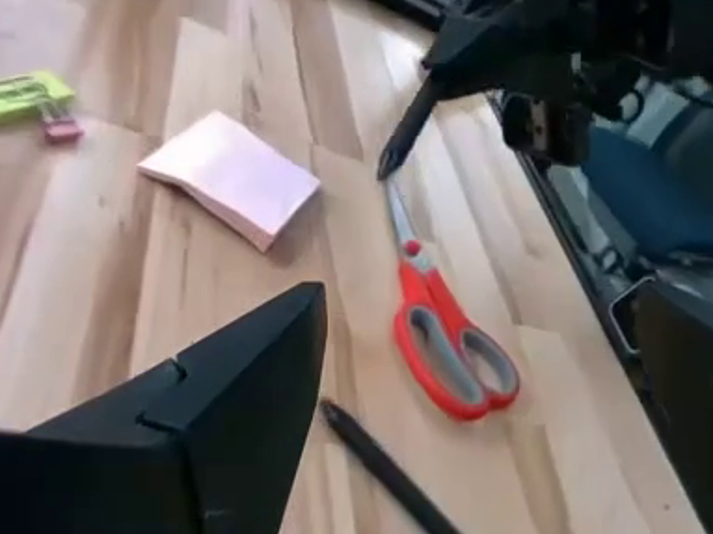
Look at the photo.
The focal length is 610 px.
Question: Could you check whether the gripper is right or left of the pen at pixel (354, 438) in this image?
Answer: Right

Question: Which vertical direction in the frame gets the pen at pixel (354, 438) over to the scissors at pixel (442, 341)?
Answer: Up

